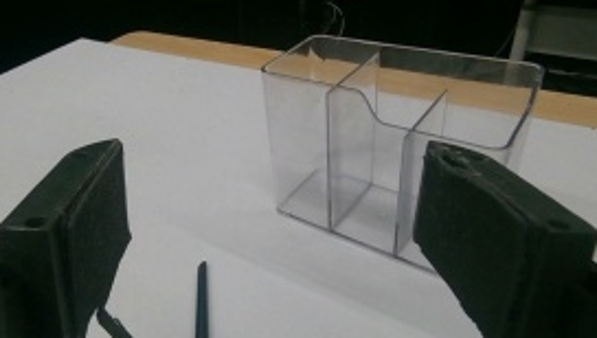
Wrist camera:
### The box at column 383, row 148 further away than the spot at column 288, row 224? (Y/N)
N

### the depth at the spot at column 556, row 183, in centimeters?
33.7 centimeters

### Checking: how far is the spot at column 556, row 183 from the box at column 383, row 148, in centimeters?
16.0 centimeters

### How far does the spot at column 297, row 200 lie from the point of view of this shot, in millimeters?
303 millimeters

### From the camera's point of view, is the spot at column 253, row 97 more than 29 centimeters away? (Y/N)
Y

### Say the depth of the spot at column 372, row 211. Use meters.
0.270 meters

